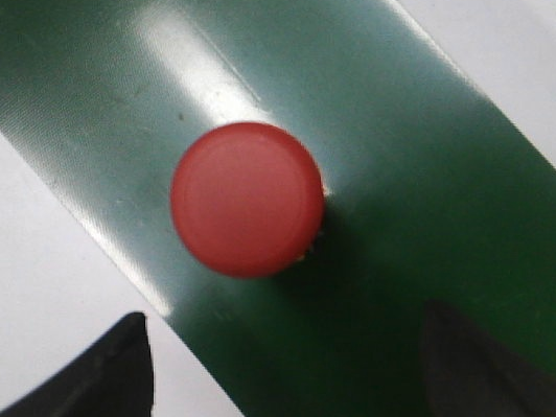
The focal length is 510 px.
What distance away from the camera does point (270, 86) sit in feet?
0.655

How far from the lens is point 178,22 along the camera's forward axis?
0.667 ft

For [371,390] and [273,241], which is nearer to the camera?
[273,241]

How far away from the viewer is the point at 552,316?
0.190 metres

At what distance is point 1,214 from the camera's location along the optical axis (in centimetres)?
27.9

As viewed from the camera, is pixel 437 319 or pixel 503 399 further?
pixel 437 319

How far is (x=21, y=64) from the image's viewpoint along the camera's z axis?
208 mm

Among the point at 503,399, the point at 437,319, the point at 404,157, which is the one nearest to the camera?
the point at 503,399

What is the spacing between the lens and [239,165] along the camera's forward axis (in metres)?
0.106

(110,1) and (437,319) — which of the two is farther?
(110,1)

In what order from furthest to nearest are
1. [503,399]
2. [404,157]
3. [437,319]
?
[404,157] → [437,319] → [503,399]

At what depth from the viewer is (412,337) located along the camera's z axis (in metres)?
0.194

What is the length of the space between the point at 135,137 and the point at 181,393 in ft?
0.467

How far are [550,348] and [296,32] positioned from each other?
0.152 m

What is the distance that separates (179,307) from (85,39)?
11.3 cm

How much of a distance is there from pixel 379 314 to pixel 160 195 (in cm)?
9.6

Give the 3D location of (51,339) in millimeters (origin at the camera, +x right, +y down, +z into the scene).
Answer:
(-120, 69, 275)

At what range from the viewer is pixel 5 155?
280 mm

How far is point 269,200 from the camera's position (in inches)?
4.13

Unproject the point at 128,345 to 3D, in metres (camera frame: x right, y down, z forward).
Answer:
(-0.028, 0.026, 0.098)

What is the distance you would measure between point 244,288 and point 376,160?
0.071 meters

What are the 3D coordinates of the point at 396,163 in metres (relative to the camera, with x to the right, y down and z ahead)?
(0.045, -0.017, 0.194)

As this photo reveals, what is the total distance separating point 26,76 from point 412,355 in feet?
0.609
